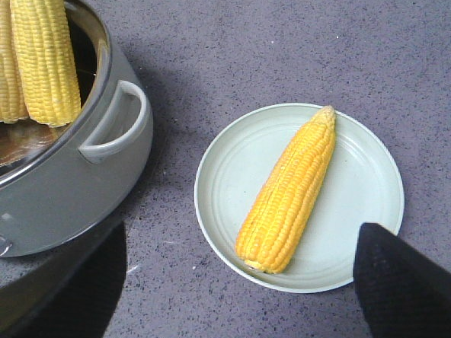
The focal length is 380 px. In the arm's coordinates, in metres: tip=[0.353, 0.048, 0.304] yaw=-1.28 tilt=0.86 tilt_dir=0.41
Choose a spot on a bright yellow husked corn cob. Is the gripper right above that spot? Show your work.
Bright yellow husked corn cob: pixel (273, 227)
Spot straight below the gripper: (275, 318)
Error right in the image ~ 0.002 m
Error up in the image ~ 0.067 m
Image right, in the arm's axes = (cos(yaw), sin(yaw)) = (cos(-1.28), sin(-1.28)) = (0.287, -0.958)
Image up, in the arm's axes = (-sin(yaw), cos(yaw)) = (0.958, 0.287)
Move = error right * image right + error up * image up = 0.002 * (0.287, -0.958) + 0.067 * (0.958, 0.287) = (0.065, 0.017) m
Target = tip + move = (0.353, 0.048) + (0.065, 0.017) = (0.418, 0.065) m
Distance to move = sqrt(0.065**2 + 0.017**2) = 0.067 m
Lined up (within 0.02 m)? 0.067 >= 0.02, so no
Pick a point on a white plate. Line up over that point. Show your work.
White plate: pixel (361, 191)
Spot straight below the gripper: (275, 318)
Error right in the image ~ 0.089 m
Error up in the image ~ 0.114 m
Image right, in the arm's axes = (cos(yaw), sin(yaw)) = (cos(-1.28), sin(-1.28)) = (0.287, -0.958)
Image up, in the arm's axes = (-sin(yaw), cos(yaw)) = (0.958, 0.287)
Move = error right * image right + error up * image up = 0.089 * (0.287, -0.958) + 0.114 * (0.958, 0.287) = (0.135, -0.053) m
Target = tip + move = (0.353, 0.048) + (0.135, -0.053) = (0.488, -0.005) m
Distance to move = sqrt(0.135**2 + (-0.053)**2) = 0.145 m
Already lined up (within 0.02 m)? 0.145 >= 0.02, so no
